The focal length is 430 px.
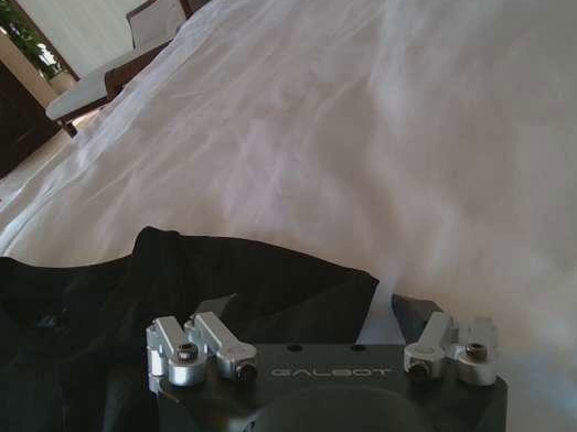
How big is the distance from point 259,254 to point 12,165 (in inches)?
193.48

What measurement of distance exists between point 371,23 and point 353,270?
1.095ft

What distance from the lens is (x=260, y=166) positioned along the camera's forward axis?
1.141ft

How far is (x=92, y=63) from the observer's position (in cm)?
399.6

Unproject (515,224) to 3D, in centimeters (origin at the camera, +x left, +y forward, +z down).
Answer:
(-10.6, 19.8, 0.4)

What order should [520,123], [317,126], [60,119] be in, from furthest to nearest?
[60,119], [317,126], [520,123]

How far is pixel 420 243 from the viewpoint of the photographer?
8.77 inches

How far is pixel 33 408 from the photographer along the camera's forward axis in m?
0.26

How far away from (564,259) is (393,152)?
0.13 metres

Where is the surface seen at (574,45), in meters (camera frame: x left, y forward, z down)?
(-0.179, 0.263, -0.107)

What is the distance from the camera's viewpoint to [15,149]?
4364 mm

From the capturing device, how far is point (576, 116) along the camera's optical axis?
0.726ft

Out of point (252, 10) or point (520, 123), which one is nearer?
point (520, 123)

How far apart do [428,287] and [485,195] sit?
0.06 metres

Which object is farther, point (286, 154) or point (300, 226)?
point (286, 154)

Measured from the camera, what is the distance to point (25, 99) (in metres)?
4.51

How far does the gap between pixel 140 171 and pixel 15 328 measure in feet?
0.63

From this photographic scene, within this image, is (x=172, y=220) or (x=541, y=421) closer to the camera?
(x=541, y=421)

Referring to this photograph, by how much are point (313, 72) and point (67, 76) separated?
5243 mm

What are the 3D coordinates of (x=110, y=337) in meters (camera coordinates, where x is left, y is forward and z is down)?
(0.114, 0.280, 0.078)

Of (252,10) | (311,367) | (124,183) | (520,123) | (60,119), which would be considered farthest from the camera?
(60,119)

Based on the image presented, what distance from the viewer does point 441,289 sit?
198mm

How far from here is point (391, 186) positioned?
10.30 inches
